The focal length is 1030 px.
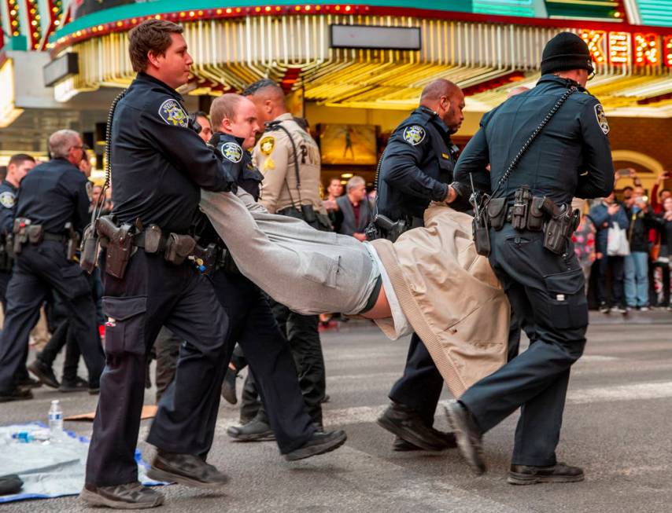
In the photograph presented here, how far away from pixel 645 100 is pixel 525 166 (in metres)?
17.9

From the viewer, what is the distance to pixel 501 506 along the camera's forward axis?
14.7 feet

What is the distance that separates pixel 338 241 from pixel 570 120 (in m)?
1.21

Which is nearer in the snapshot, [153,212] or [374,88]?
[153,212]

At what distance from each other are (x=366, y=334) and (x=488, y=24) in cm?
576

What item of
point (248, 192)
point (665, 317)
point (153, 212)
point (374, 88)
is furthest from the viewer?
point (374, 88)

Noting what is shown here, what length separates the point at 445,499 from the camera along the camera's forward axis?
15.3 feet

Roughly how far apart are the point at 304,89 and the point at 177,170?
1421cm

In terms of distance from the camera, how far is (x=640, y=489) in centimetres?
479

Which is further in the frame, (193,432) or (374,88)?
(374,88)

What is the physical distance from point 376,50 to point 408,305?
1134 cm

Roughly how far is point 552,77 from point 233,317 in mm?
1995

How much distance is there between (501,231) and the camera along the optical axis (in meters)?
4.82

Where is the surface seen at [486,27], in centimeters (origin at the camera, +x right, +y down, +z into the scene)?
(238, -363, 1633)

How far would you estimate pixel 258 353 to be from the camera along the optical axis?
5.39 metres

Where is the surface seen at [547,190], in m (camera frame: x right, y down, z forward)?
(0.98, -0.31, 4.82)

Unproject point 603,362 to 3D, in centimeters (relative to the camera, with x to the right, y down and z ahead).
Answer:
(253, 100, 974)

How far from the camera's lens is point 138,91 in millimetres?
4652

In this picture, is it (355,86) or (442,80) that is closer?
(442,80)

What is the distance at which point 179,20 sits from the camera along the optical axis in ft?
50.5

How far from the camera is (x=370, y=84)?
1859 centimetres

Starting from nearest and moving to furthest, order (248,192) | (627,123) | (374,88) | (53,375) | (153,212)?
(153,212)
(248,192)
(53,375)
(374,88)
(627,123)

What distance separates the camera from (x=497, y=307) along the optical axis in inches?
190
